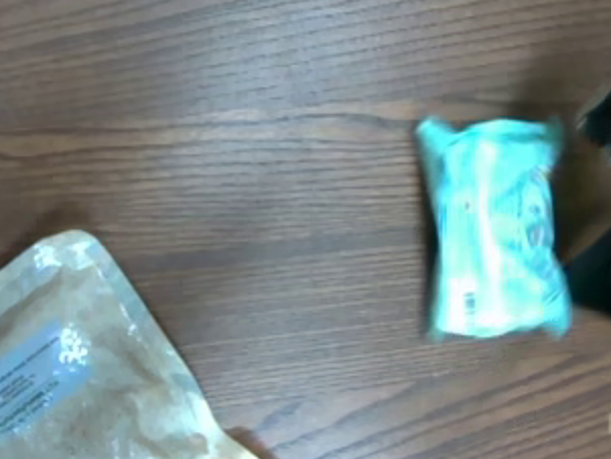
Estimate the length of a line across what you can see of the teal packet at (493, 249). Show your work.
True span ≈ 12.1 cm
Edges: (488, 121), (498, 337)
Span in the image = √((498 - 488)² + (337 - 121)²) = 216 px
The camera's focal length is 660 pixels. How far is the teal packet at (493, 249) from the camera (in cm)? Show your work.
Depth = focal length · true span / span in the image = 660 · 12.1 / 216 = 37.0 cm
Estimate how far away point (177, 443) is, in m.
0.34
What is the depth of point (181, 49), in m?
0.35
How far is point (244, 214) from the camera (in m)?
0.36
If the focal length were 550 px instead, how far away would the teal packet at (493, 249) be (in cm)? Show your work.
Depth = focal length · true span / span in the image = 550 · 12.1 / 216 = 30.8 cm
